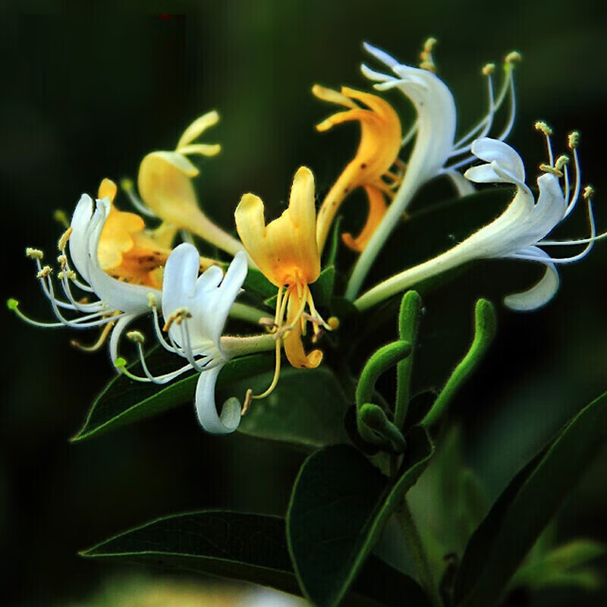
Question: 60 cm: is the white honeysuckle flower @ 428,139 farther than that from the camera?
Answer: No

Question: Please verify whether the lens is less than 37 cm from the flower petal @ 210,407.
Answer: Yes

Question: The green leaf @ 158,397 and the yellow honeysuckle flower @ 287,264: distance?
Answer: 2.9 cm

